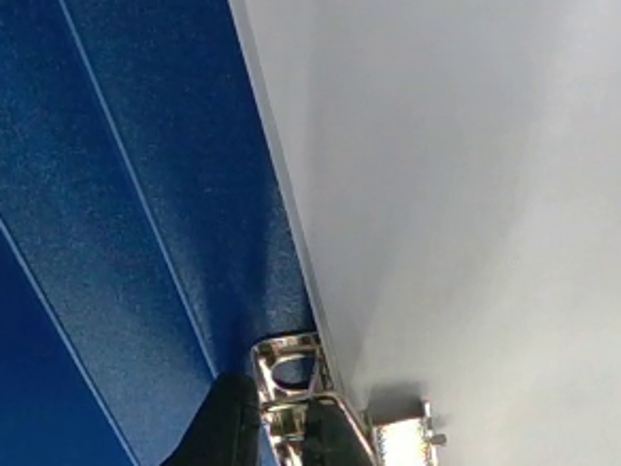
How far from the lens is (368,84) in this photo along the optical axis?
0.12 meters

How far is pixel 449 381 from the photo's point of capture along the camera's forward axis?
0.15 m

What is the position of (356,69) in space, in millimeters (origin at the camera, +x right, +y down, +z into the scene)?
(6, -20, 114)

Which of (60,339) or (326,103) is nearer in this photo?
(326,103)

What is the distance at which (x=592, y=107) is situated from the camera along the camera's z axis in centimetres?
12.0

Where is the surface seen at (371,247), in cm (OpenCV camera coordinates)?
(0.9, 0.2, 13.2)

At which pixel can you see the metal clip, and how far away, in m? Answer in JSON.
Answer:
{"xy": [298, 371], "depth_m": 0.143}

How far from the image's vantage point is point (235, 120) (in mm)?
116

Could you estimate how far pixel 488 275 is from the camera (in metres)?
0.14

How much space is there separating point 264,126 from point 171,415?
0.05 metres

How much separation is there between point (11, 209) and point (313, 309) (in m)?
0.05

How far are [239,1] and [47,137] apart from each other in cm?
3.2

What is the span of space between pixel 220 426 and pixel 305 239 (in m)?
0.03

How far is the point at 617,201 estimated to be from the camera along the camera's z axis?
13.0cm

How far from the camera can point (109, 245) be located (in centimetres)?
12.5

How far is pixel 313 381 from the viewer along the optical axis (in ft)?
0.47

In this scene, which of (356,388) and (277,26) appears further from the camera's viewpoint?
(356,388)

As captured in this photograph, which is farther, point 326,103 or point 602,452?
point 602,452
